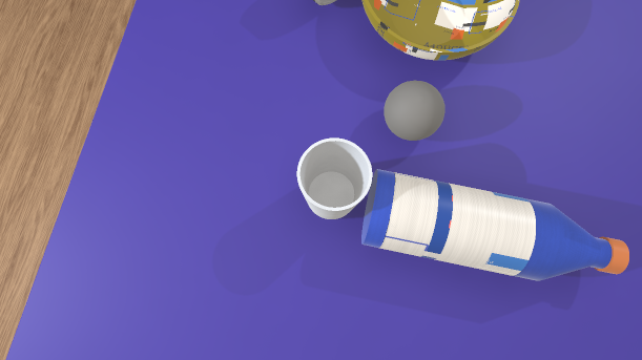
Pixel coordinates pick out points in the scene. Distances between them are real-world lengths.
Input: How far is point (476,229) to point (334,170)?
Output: ~141 millimeters
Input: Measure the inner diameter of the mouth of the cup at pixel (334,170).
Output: ~55 millimeters
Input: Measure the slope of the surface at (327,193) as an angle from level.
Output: ~0°
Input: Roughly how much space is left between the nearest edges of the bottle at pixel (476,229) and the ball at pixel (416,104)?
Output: ~40 millimeters
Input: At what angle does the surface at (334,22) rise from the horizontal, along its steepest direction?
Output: ~0°
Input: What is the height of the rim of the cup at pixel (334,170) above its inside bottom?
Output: ~79 millimeters
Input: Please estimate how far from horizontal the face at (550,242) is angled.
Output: ~10°
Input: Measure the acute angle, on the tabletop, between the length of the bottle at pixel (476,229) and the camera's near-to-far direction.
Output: ~80°
